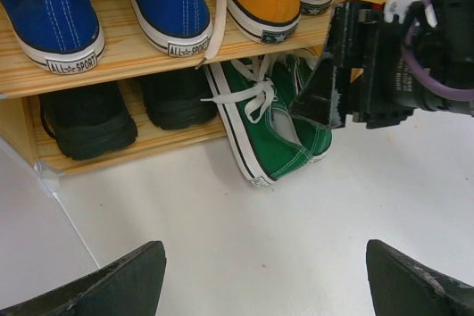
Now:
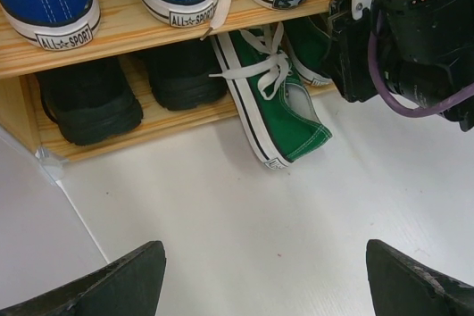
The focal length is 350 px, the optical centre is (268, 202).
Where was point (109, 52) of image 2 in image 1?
[112, 77]
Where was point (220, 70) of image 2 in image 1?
[211, 95]
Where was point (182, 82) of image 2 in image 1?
[176, 104]
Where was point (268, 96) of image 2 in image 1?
[254, 120]
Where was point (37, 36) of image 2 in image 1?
[47, 61]
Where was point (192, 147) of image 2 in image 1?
[183, 164]
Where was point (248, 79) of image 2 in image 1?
[237, 103]
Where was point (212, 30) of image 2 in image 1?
[205, 60]
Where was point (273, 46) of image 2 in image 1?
[260, 74]
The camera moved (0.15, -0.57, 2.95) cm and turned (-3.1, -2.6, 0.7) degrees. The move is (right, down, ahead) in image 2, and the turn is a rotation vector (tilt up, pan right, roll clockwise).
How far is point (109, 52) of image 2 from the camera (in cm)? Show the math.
In image 1: (112, 77)
Lens distortion: small
Without the rotation = (112, 77) rotated by (3.1, 2.6, -0.7) degrees = (126, 60)
Parallax in x = 126 - 109 = 17 px
Pixels from centre = 126 - 268 = -142 px
Depth = (focal length * move right - pixels from centre * move ahead) / parallax = (350 * 0.15 - (-142) * 2.95) / 17 = (52.5 - (-418.9)) / 17 = 471.4 / 17 = 27.7 cm
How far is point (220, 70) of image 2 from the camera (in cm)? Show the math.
In image 1: (211, 95)
Lens distortion: small
Without the rotation = (211, 95) rotated by (3.1, 2.6, -0.7) degrees = (225, 75)
Parallax in x = 225 - 220 = 5 px, too small to triangulate
Estimated depth ≈ 38.9 cm
